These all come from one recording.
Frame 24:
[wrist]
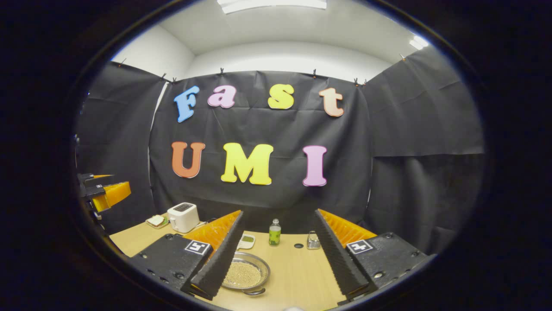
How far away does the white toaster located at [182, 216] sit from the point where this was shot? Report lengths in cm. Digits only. 59.3
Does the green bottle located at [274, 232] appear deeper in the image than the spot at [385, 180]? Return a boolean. False
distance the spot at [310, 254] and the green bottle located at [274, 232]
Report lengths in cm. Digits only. 25.0
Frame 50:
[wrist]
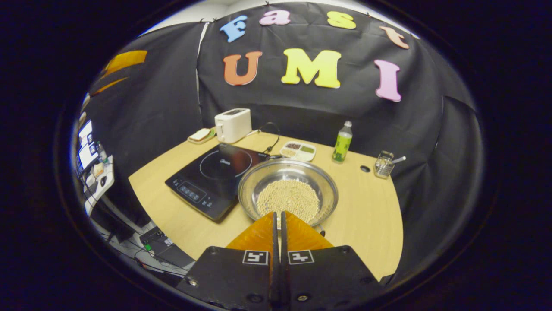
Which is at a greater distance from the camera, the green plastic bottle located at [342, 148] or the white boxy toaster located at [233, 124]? white boxy toaster
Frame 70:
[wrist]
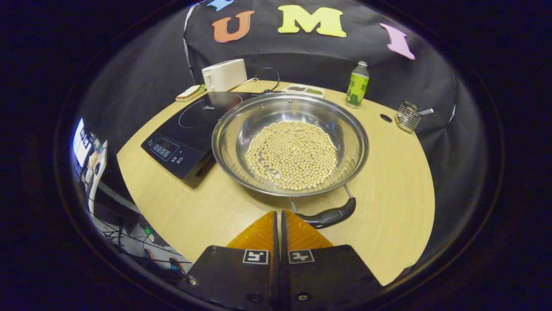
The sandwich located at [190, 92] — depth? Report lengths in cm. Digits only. 51.1
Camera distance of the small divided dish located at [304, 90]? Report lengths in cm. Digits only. 49.4
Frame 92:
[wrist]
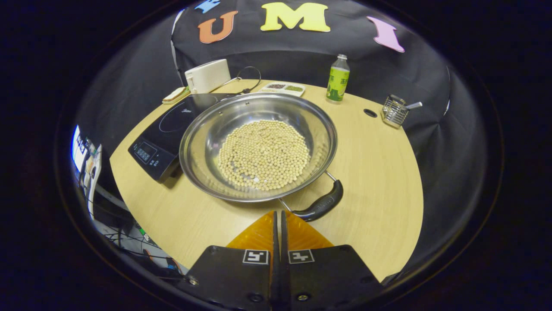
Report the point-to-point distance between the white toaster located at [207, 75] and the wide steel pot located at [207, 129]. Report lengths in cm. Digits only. 43.4
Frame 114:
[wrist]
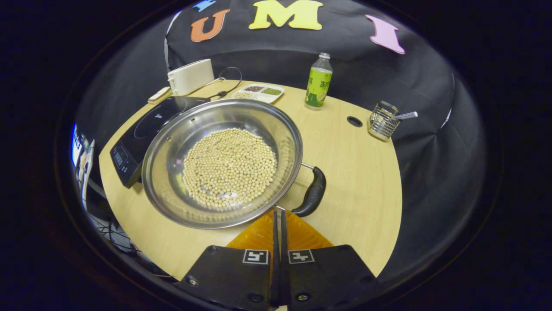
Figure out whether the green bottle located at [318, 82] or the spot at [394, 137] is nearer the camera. green bottle located at [318, 82]
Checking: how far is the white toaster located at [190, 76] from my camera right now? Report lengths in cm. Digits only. 41.4
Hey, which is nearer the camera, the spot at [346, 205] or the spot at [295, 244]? spot at [295, 244]
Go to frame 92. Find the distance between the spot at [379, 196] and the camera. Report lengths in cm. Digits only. 20.7
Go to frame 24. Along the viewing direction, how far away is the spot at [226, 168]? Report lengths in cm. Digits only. 92.7
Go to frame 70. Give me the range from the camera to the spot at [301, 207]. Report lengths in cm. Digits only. 20.8
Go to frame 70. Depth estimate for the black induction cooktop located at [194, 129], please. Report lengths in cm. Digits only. 27.0
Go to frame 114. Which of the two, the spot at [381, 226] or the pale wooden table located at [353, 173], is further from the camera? pale wooden table located at [353, 173]
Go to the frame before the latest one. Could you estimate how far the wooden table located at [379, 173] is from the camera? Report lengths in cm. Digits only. 24.2
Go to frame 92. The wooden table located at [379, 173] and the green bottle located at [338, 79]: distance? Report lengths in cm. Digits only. 33.7
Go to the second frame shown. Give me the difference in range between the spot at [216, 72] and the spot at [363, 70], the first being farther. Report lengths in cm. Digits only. 26.0
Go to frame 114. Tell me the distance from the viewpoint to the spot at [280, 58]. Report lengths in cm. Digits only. 49.9
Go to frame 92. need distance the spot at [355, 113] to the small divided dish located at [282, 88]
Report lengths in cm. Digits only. 29.7
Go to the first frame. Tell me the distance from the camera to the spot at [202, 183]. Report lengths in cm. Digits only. 89.2
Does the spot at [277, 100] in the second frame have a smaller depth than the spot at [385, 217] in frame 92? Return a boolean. False
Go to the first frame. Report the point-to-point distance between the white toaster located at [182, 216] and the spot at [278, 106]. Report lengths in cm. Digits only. 105.8
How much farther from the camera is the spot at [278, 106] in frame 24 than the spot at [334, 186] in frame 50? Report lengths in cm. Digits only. 59.0
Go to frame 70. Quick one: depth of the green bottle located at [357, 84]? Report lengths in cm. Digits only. 34.3
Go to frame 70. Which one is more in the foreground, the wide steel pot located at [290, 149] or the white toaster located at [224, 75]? wide steel pot
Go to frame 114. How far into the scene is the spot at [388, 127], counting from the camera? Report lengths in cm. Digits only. 29.0
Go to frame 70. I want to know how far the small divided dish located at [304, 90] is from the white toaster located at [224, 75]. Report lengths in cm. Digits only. 35.4
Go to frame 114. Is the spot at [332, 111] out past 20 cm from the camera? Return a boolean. True
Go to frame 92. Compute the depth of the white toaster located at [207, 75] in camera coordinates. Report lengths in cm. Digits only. 45.0
